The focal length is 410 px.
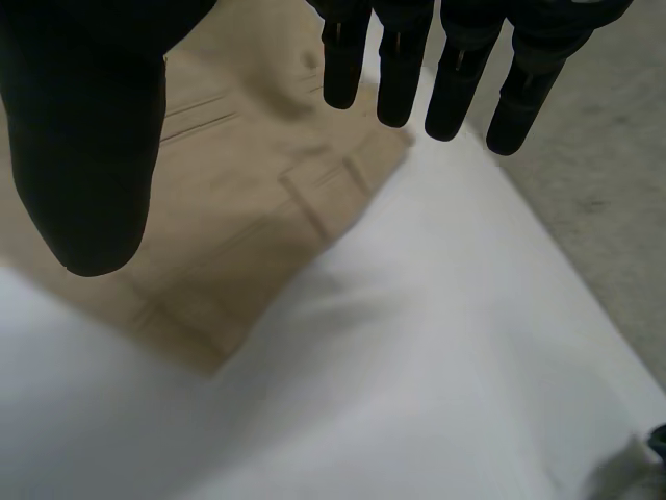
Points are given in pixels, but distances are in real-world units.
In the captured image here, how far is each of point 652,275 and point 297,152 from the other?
525 mm

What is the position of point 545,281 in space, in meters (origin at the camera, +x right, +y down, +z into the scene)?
(0.263, 0.043, 0.496)

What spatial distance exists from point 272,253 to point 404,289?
0.111 metres

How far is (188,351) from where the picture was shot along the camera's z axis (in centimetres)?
17.9

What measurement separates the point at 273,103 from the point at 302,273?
0.486 feet

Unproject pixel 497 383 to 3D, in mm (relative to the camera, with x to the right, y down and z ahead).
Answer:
(126, 103, 306)

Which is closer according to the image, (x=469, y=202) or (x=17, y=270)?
(x=17, y=270)

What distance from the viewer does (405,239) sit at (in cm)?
34.4

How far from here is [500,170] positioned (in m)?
0.674

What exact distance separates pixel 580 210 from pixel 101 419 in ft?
2.138

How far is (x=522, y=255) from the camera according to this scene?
0.499 metres

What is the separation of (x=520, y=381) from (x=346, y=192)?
0.206 metres

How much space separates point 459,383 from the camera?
27.8cm

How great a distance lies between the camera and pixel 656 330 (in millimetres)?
545

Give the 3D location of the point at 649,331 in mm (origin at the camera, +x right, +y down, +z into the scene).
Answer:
(435, 115, 551)

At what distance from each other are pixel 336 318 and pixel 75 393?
0.450ft

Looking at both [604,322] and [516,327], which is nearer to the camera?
[516,327]

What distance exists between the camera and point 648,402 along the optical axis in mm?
481

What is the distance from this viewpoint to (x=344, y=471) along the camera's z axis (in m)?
0.191

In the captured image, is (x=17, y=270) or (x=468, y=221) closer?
(x=17, y=270)

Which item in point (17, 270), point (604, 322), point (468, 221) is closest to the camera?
point (17, 270)

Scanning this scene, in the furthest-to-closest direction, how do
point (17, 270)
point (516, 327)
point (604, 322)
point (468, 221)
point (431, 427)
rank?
point (604, 322) → point (468, 221) → point (516, 327) → point (431, 427) → point (17, 270)

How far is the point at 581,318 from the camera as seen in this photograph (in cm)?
50.3
